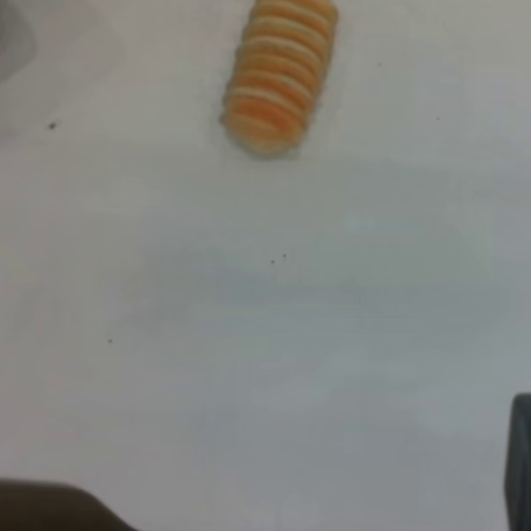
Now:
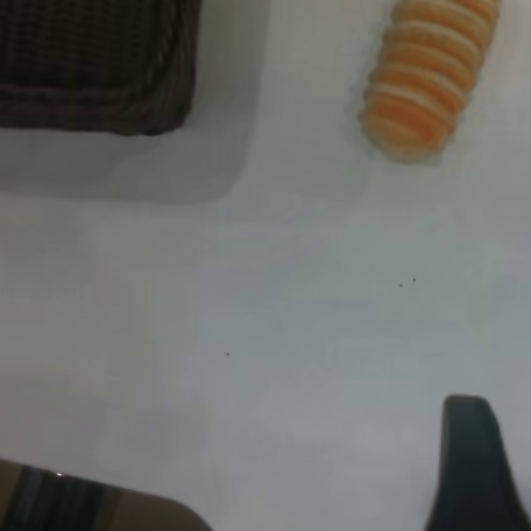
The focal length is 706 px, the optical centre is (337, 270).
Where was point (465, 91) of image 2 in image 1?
[312, 95]
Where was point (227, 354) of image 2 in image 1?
[110, 340]
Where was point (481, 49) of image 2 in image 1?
[323, 60]
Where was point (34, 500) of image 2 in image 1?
out of view
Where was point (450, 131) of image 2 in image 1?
[302, 126]
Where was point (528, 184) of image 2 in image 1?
[375, 170]
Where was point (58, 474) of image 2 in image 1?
out of view
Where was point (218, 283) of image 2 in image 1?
[97, 277]
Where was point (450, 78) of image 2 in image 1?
[297, 80]
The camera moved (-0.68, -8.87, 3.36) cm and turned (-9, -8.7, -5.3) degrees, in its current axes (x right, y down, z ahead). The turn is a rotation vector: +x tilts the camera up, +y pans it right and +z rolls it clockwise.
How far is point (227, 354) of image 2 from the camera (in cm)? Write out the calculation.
Same point in image 1: (110, 340)
Lens distortion: small
With the camera's turn undone = (110, 340) rotated by (9, 8.7, 5.3) degrees = (224, 213)
Parallax in y = 213 - 354 = -141 px
Pixels from centre = 213 - 270 = -57 px
Depth = (focal length · move down - pixels from centre · move ahead) / parallax = (706 · (-8.87) - (-57) · 3.36) / (-141) = (-6262.22 - (-191.52)) / (-141) = -6070.7 / (-141) = 43.1 cm
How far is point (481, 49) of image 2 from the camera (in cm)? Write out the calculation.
Same point in image 1: (323, 60)
Lens distortion: small
With the camera's turn undone = (323, 60) rotated by (9, 8.7, 5.3) degrees = (460, -66)
Parallax in y = -66 - 49 = -115 px
Pixels from centre = -66 - 270 = -336 px
Depth = (focal length · move down - pixels from centre · move ahead) / parallax = (706 · (-8.87) - (-336) · 3.36) / (-115) = (-6262.22 - (-1128.96)) / (-115) = -5133.26 / (-115) = 44.6 cm
